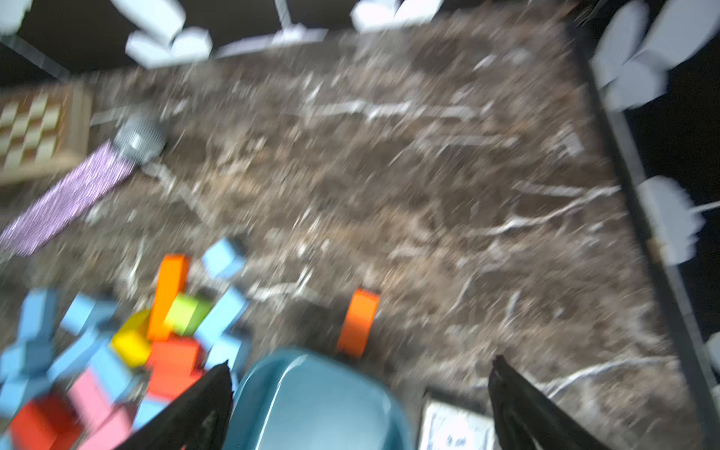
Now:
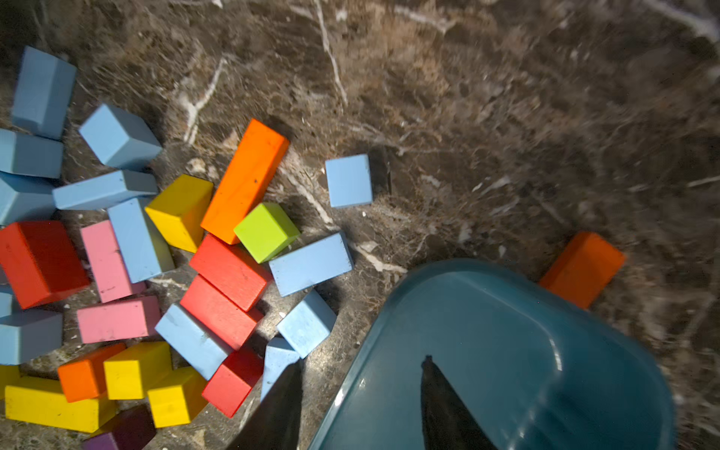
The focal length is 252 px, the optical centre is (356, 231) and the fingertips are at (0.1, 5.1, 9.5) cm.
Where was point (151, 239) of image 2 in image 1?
[117, 366]
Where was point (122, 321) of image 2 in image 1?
[108, 436]
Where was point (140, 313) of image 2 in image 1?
[119, 424]
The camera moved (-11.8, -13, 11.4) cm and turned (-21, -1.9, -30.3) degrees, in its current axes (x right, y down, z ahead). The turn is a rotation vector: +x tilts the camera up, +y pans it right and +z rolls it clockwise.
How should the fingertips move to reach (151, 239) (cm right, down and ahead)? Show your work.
Same point in image 1: (117, 366)
Lens distortion: small, but non-square pixels can throw off triangulation
Depth by eye ≈ 20.3 cm
Right of the camera = (x - centre x) · depth / focal length = (151 - 356) · 20.3 / 252 = -16.5 cm
Down from the camera = (y - centre y) · depth / focal length = (239 - 231) · 20.3 / 252 = 0.6 cm
From the fingertips = (right, down, depth) - fingertips = (-16.5, 0.6, 20.3) - (0.1, 5.1, 9.5) = (-16.6, -4.5, 10.8) cm
Between the fingers? no
